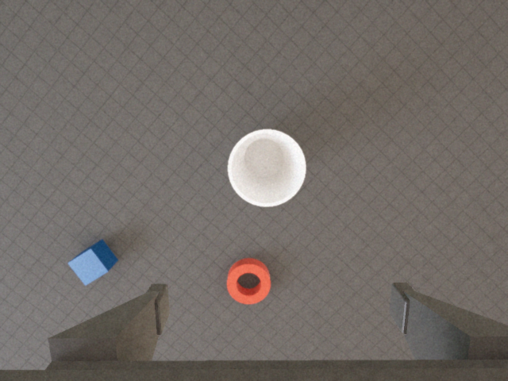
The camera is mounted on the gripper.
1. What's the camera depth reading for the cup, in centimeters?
I'd say 44.3 centimetres.
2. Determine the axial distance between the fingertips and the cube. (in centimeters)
26.2 centimetres forward.
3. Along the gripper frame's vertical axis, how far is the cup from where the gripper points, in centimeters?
You need 0.2 centimetres up.
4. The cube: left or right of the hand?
Easy: left.
